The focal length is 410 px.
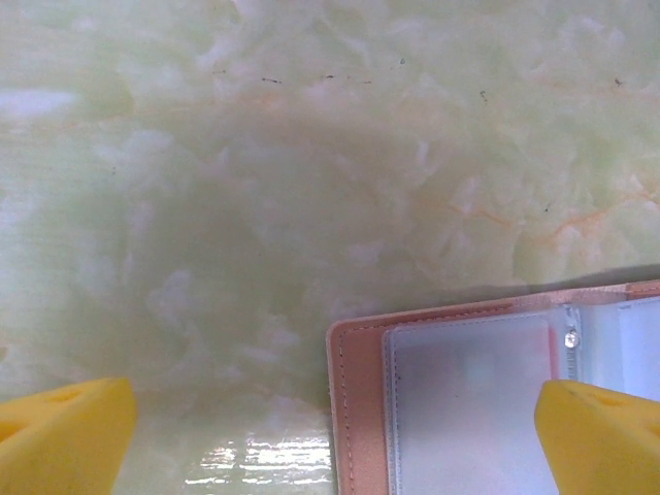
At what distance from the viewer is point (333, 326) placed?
0.118 m

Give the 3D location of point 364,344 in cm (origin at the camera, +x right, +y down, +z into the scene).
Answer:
(1.0, 2.9, 11.9)

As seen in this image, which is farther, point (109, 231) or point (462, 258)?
point (462, 258)

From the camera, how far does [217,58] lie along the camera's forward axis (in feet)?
0.368

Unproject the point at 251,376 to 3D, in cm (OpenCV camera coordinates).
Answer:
(-2.2, 3.6, 11.4)

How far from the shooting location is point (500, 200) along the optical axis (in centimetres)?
13.1

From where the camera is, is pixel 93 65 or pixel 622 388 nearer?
pixel 93 65

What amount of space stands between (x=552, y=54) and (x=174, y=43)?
120 mm

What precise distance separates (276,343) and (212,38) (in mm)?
87

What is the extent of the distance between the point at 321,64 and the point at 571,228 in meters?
0.099

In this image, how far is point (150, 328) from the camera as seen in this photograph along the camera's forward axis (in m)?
0.108

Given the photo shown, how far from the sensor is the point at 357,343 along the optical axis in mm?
118

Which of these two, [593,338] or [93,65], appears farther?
[593,338]

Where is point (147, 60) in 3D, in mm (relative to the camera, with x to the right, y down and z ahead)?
(-49, -50, 108)

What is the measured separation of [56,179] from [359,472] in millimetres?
117

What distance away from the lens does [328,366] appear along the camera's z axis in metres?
0.118

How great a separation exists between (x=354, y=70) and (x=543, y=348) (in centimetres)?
10.3

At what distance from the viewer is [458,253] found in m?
0.127

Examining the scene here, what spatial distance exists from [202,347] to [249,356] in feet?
0.042

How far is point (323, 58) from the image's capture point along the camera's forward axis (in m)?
0.119

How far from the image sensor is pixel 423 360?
118mm
